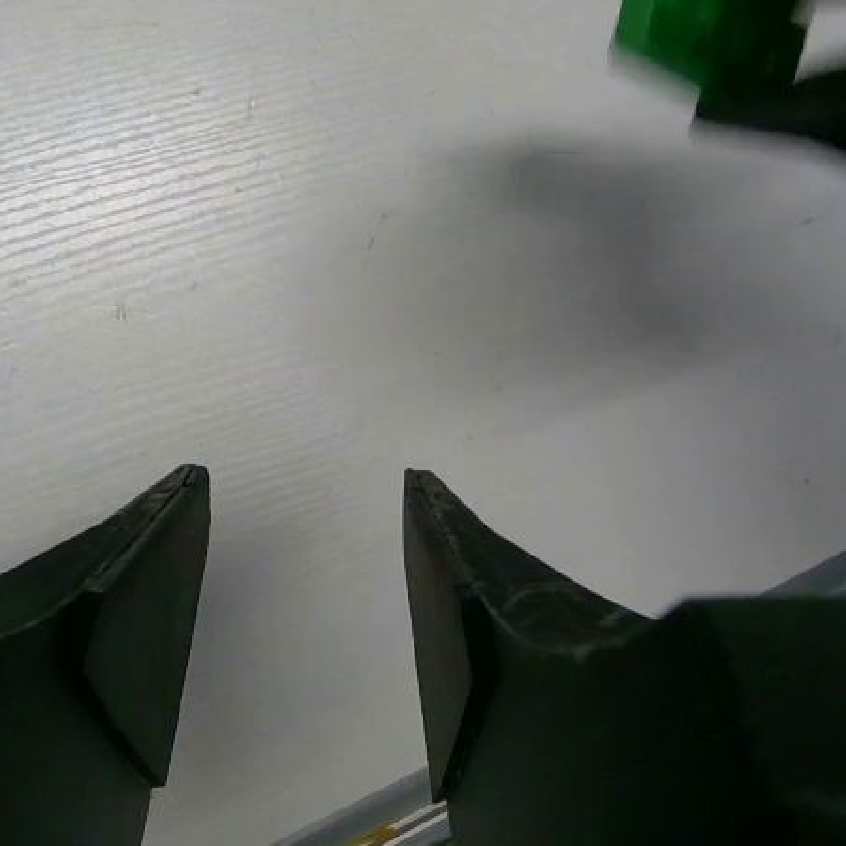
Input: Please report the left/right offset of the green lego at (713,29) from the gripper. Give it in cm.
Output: 10.2 right
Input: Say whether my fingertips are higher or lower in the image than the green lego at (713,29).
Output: lower
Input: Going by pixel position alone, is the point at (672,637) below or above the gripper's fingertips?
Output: below
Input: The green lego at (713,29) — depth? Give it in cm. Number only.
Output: 18.5
